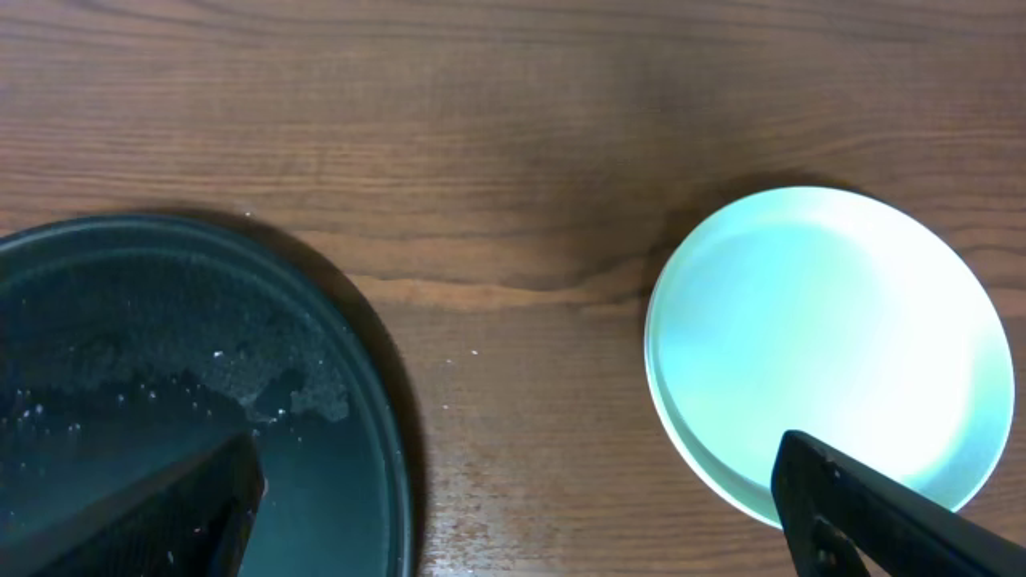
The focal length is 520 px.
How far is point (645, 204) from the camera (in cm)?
33.0
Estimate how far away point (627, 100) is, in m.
0.350
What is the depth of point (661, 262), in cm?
32.0
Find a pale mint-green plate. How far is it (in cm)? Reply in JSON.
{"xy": [826, 347], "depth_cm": 30.1}
